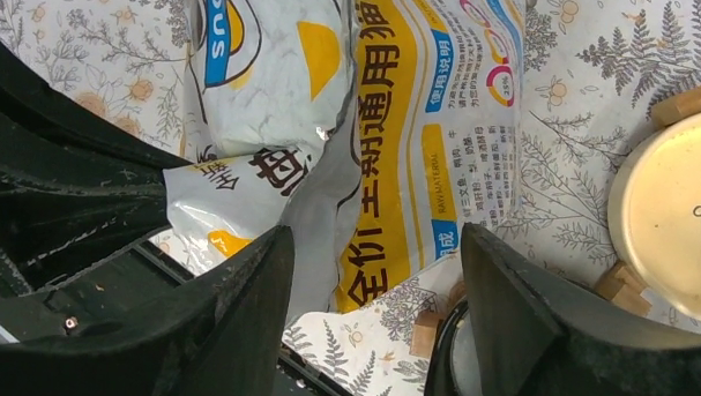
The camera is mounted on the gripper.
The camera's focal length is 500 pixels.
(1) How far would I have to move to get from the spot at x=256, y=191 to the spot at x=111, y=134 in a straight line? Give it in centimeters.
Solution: 6.0 centimeters
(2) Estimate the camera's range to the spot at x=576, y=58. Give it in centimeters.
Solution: 34.1 centimeters
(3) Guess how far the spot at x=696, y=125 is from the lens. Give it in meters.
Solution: 0.292 meters
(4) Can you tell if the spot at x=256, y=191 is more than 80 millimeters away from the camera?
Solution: yes
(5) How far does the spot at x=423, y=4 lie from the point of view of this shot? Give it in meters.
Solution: 0.180 meters
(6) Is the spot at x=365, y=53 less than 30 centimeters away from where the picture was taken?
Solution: yes
